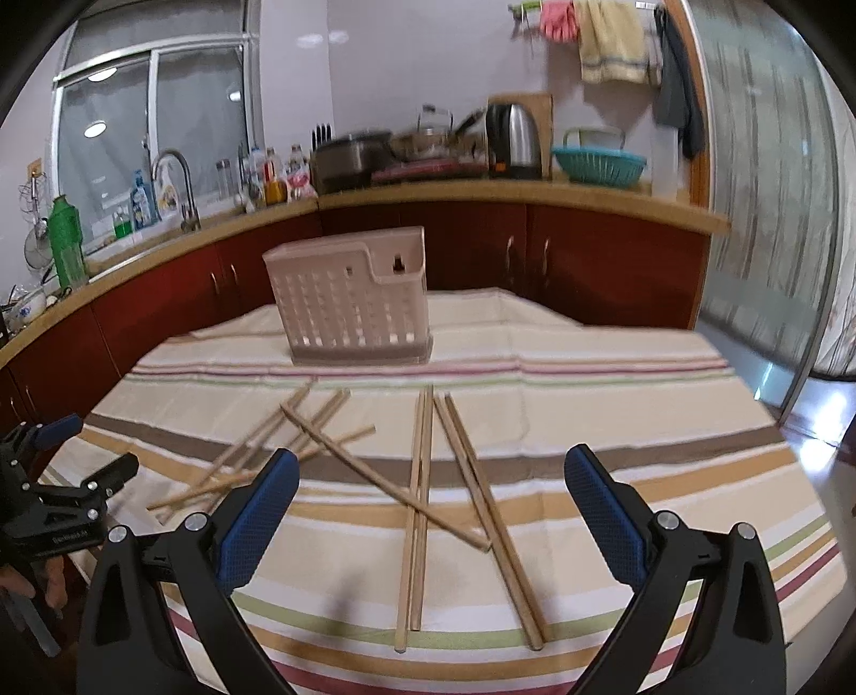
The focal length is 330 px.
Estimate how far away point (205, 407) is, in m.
0.342
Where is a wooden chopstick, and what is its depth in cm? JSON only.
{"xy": [343, 454], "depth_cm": 27.0}
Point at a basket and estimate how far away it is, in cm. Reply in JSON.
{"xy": [352, 300], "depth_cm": 35.0}
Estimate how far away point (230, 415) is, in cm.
32.7
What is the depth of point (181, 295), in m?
0.687
